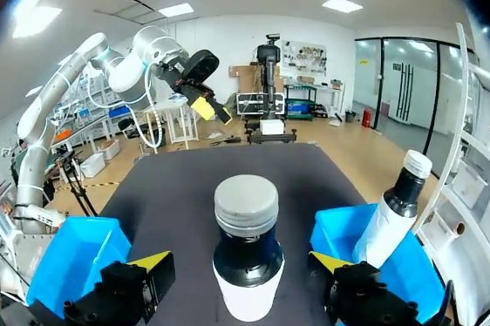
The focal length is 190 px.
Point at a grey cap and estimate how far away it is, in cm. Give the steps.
Pixel: (246, 198)
Endpoints: (214, 206), (277, 206)
Size in the image = 277 - 214 = 63 px
True size ≈ 3.6 cm
Depth = focal length · true size / size in the image = 190 · 3.6 / 63 = 10.9 cm
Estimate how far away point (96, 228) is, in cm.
26.2
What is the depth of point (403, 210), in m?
0.169
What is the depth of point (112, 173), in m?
2.053
